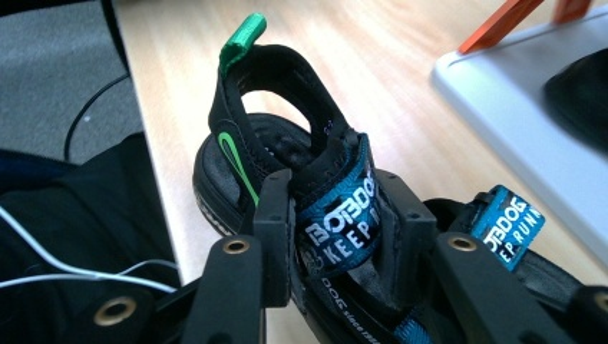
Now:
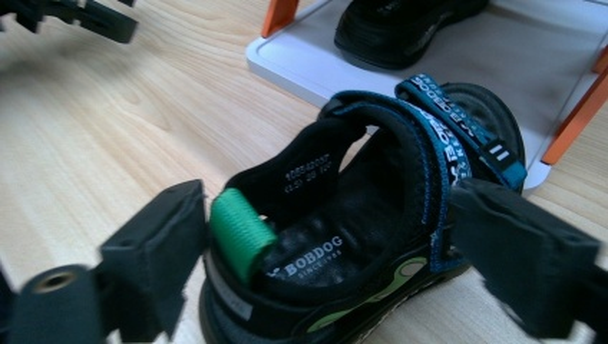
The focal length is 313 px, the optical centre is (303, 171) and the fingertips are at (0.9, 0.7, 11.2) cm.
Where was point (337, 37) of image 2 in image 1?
[553, 86]
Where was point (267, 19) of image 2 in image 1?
[474, 35]
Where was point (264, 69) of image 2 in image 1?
[452, 92]
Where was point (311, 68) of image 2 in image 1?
[503, 109]
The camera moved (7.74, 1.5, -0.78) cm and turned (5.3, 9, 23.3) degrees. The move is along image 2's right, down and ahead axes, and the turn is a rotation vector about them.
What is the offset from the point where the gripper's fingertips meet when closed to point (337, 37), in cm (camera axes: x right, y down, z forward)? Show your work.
Same point in image 1: (553, 86)
Lens distortion: small
Without the rotation = (553, 86) rotated by (-5.3, -9, -23.3) degrees = (436, 51)
Shift in x = 436 - 337 = 99 px
Pixels from centre = 436 - 303 = 133 px
Depth = (focal length * move right - pixels from centre * move ahead) / shift = (313 * 7.74 - 133 * (-0.78)) / 99 = (2422.62 - (-103.74)) / 99 = 2526.36 / 99 = 25.5 cm
Right of the camera = (x - centre x) * depth / focal length = (337 - 303) * 25.5 / 313 = 2.8 cm
Down from the camera = (y - centre y) * depth / focal length = (37 - 171) * 25.5 / 313 = -10.9 cm
Offset = (right, down, depth) - fingertips = (2.8, -10.9, 25.5) - (0.9, 0.7, 11.2) = (1.9, -11.6, 14.3) cm
If I closed now, would that point be between the fingertips? no
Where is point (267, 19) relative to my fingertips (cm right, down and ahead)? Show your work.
Same point in image 1: (474, 35)
Lens distortion: small
Without the rotation = (474, 35) rotated by (-5.3, -9, -23.3) degrees = (356, 33)
Shift in x = 356 - 267 = 89 px
Pixels from centre = 356 - 303 = 53 px
Depth = (focal length * move right - pixels from centre * move ahead) / shift = (313 * 7.74 - 53 * (-0.78)) / 89 = (2422.62 - (-41.34)) / 89 = 2463.96 / 89 = 27.7 cm
Right of the camera = (x - centre x) * depth / focal length = (267 - 303) * 27.7 / 313 = -3.2 cm
Down from the camera = (y - centre y) * depth / focal length = (19 - 171) * 27.7 / 313 = -13.5 cm
Offset = (right, down, depth) - fingertips = (-3.2, -13.5, 27.7) - (0.9, 0.7, 11.2) = (-4.1, -14.2, 16.5) cm
If I closed now, would that point be between the fingertips? no
